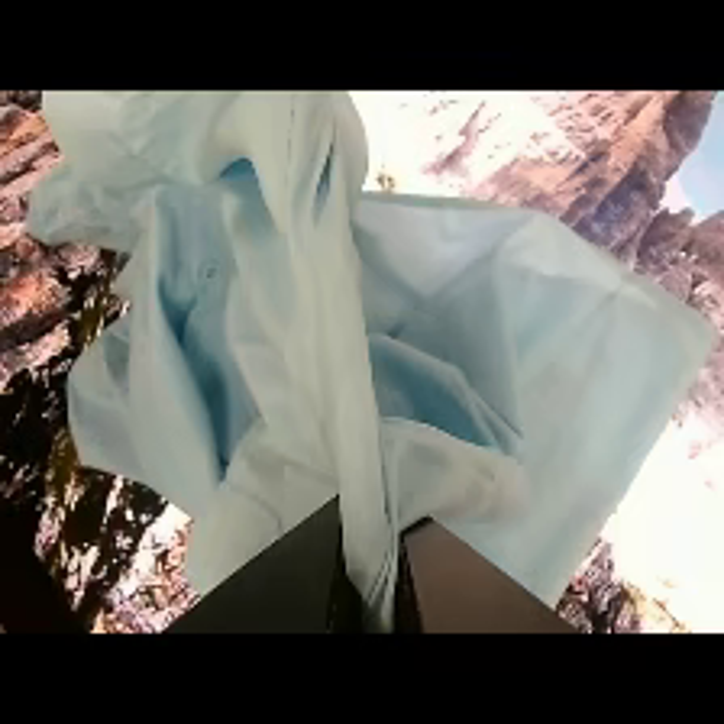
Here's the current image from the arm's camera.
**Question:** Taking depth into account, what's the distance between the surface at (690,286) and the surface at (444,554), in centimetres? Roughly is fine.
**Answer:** 47 centimetres

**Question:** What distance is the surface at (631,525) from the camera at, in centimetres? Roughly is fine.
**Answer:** 49 centimetres

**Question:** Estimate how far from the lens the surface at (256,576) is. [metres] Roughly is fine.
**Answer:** 0.12 metres

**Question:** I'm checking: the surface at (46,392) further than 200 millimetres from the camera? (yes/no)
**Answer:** Yes

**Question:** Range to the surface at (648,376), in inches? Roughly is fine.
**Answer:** 17 inches

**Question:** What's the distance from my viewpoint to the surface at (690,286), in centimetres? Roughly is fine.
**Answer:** 52 centimetres

